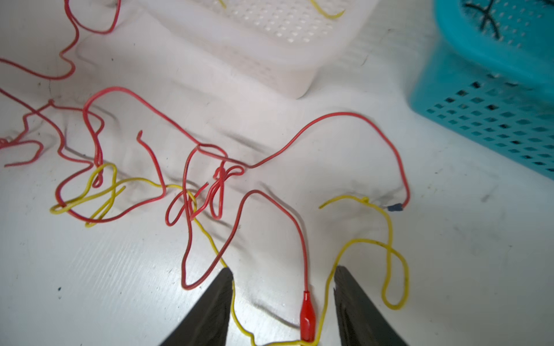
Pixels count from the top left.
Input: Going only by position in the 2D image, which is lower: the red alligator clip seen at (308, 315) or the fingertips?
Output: the red alligator clip seen at (308, 315)
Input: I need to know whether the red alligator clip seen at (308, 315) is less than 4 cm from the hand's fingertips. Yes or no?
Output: no
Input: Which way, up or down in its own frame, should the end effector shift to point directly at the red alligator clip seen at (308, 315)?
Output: down
